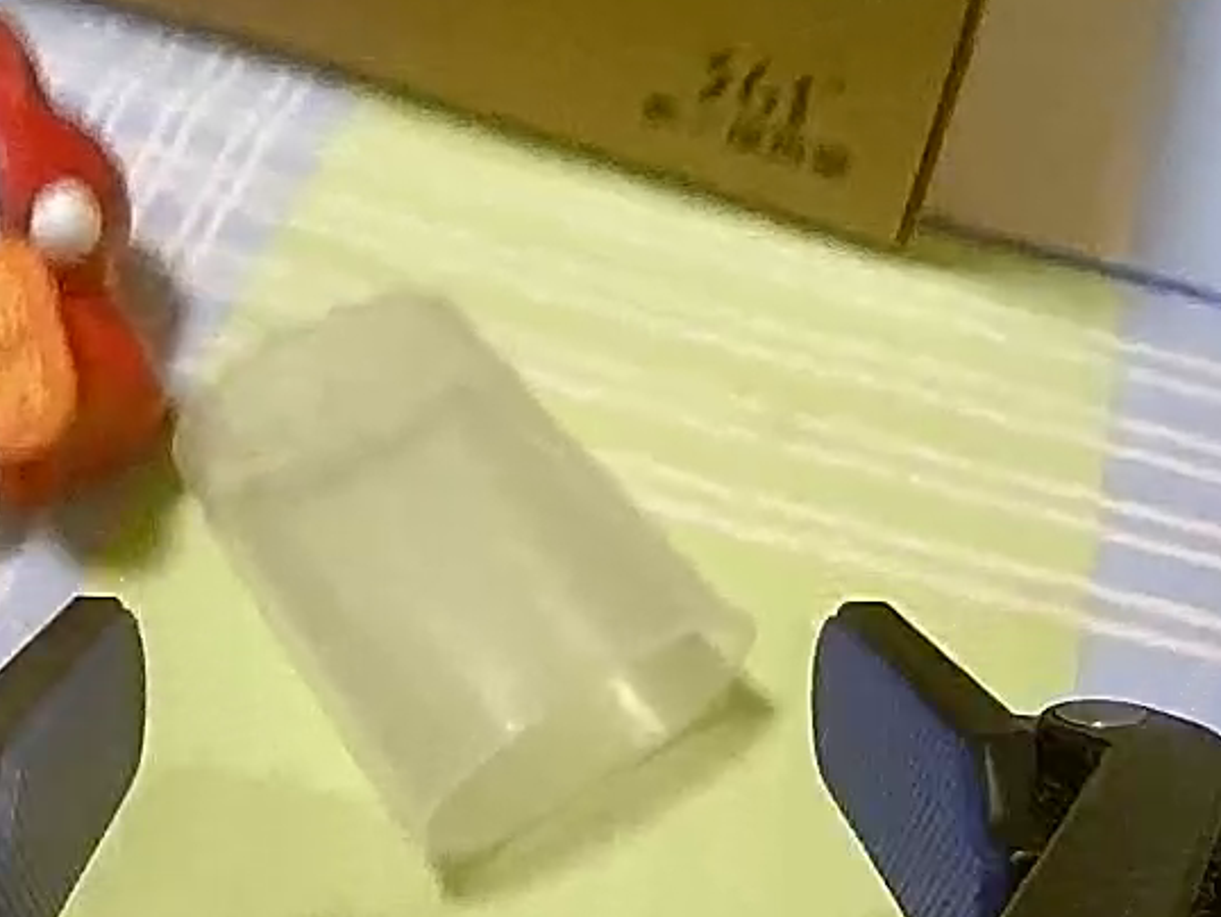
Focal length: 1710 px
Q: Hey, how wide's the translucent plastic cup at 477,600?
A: 4.8 cm.
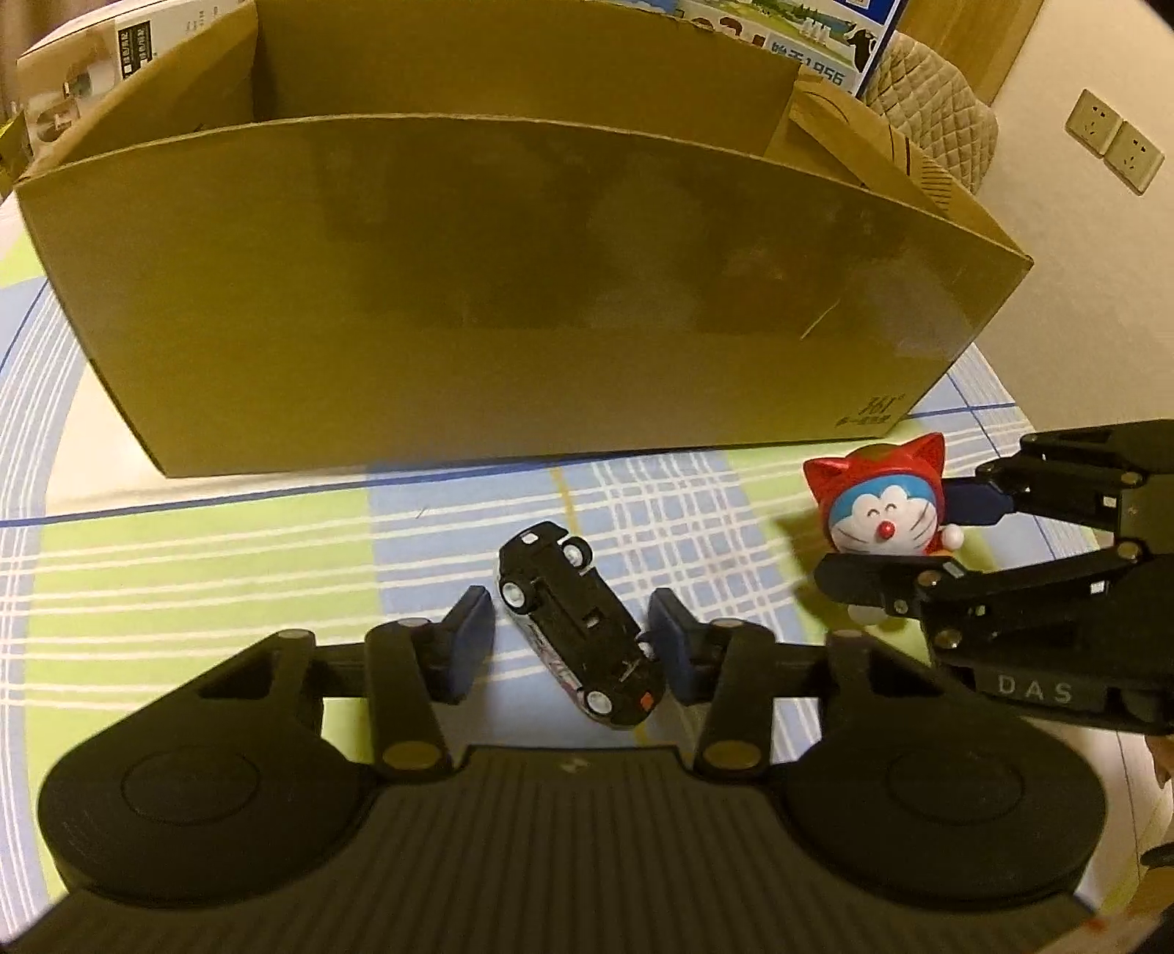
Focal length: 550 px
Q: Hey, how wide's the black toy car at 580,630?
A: 2.8 cm.
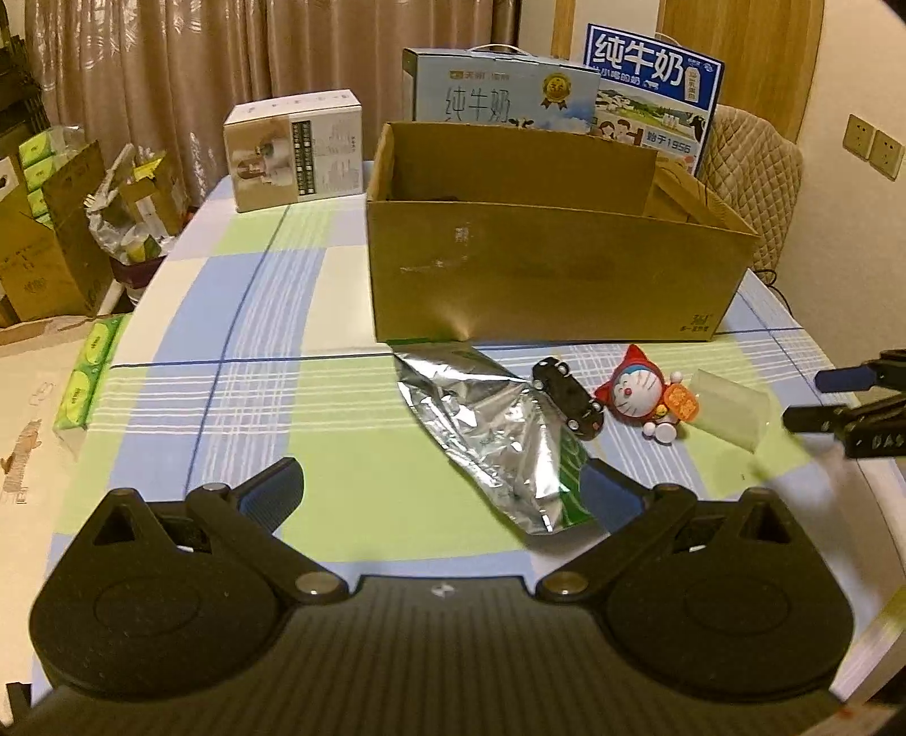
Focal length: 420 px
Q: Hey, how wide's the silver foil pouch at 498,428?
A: 6.7 cm.
